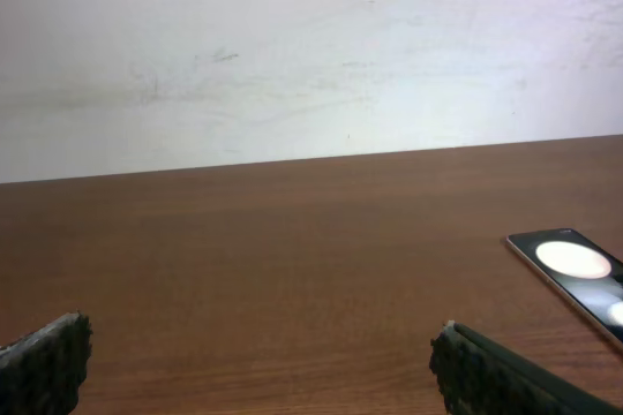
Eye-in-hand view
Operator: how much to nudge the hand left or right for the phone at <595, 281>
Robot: right by 28.2 cm
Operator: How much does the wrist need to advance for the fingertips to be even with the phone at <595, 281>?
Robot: 19.0 cm
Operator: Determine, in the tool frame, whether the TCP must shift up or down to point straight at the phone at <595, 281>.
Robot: down
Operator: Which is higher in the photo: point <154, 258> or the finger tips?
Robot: point <154, 258>
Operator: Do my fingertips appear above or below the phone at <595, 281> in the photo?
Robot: below
